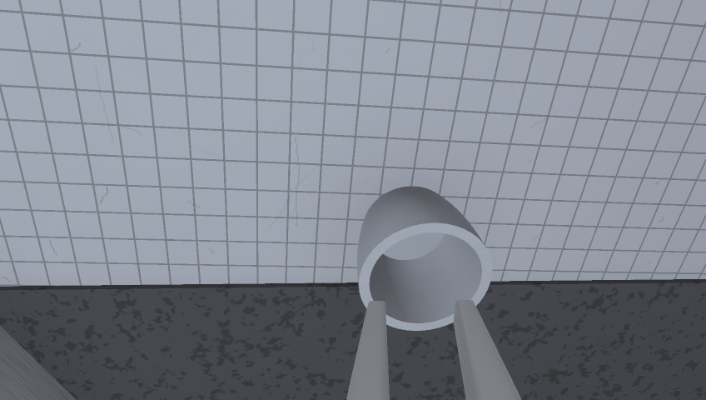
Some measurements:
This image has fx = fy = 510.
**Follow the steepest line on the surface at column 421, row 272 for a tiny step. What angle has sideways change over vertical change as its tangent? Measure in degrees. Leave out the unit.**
12

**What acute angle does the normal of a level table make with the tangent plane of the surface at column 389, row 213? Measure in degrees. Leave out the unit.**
6

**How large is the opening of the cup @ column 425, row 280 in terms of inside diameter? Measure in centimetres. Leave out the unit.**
4

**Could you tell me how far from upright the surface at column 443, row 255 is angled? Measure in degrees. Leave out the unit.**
13

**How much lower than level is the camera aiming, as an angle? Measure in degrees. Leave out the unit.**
60

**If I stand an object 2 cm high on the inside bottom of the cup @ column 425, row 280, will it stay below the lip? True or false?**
True

